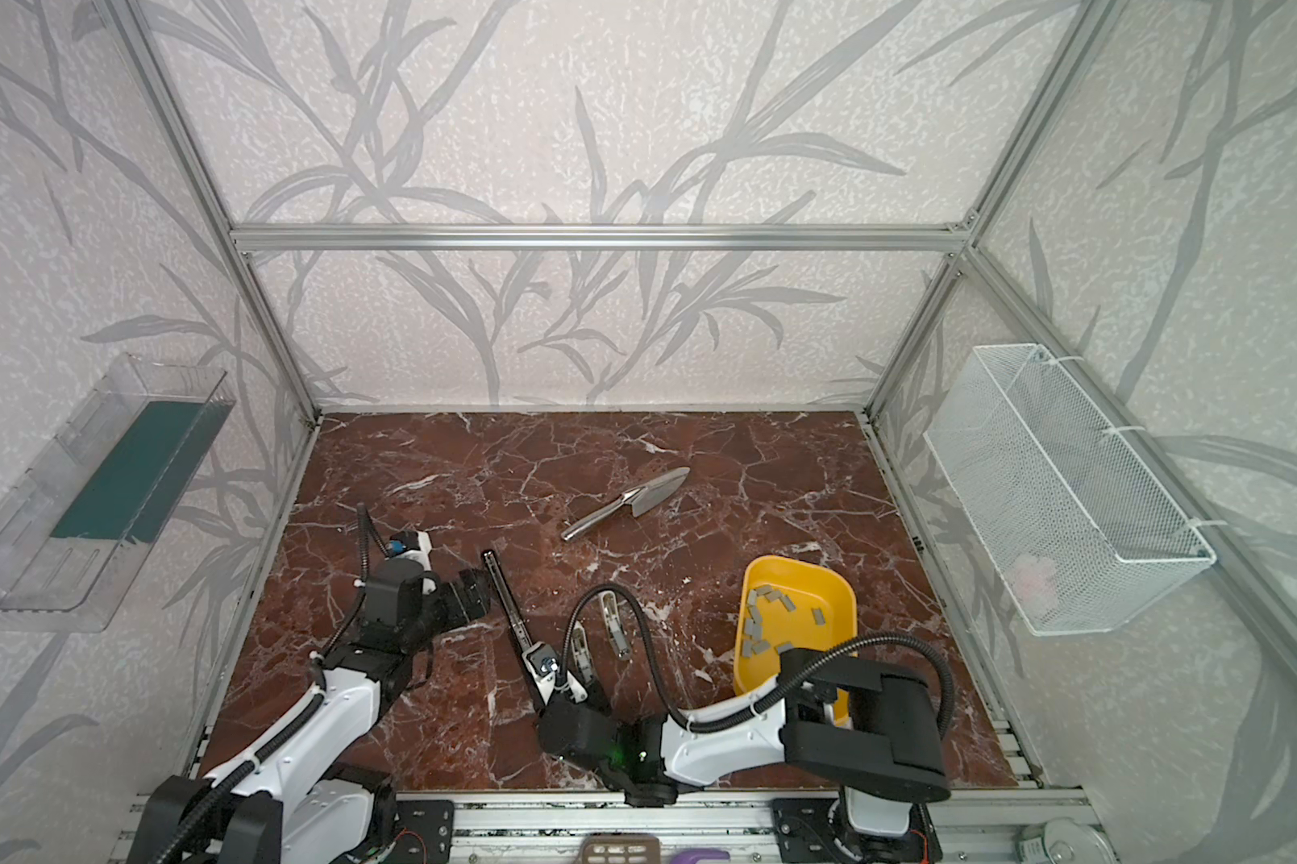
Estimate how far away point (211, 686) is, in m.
0.927
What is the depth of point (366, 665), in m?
0.625
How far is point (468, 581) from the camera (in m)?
0.802
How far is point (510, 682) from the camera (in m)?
0.880
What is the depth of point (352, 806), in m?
0.616
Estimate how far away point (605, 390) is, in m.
1.247
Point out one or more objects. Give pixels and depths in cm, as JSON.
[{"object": "silver metal trowel", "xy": [642, 497], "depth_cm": 108.1}, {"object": "green sponge in bin", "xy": [145, 483], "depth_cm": 64.2}]
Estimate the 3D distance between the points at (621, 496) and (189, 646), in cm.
72.2
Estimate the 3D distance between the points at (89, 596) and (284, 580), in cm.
44.5
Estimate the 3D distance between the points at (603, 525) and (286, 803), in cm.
66.8
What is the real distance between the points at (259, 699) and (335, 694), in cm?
39.7
